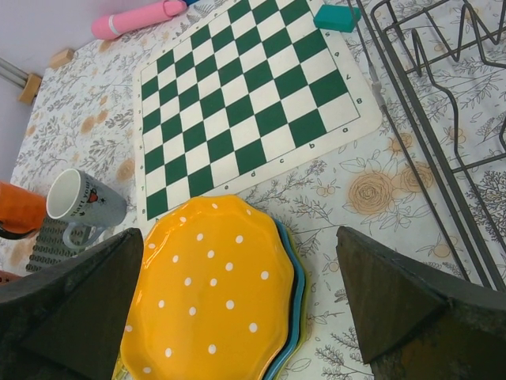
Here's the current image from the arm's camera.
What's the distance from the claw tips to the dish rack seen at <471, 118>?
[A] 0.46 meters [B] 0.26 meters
[B]
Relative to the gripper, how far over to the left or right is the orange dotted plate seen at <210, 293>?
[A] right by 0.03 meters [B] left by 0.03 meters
[B]
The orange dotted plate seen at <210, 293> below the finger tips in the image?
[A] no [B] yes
[B]
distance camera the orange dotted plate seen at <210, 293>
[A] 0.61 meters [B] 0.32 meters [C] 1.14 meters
[B]
